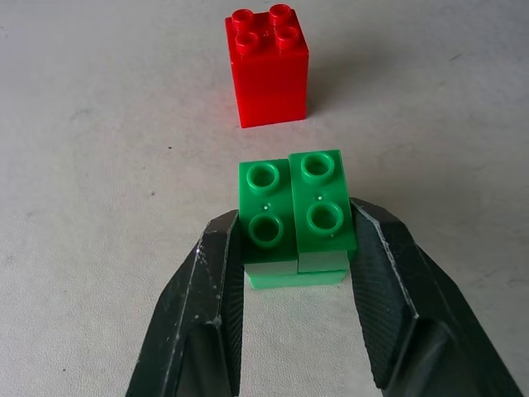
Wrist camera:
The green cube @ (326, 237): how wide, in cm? Approximately 1.6 cm.
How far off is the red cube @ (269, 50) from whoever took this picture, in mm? Approximately 128 mm.
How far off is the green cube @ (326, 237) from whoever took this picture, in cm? Approximately 9.1 cm.
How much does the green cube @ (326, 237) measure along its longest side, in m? Approximately 0.038 m.
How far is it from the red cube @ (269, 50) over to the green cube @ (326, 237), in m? Approximately 0.080 m.
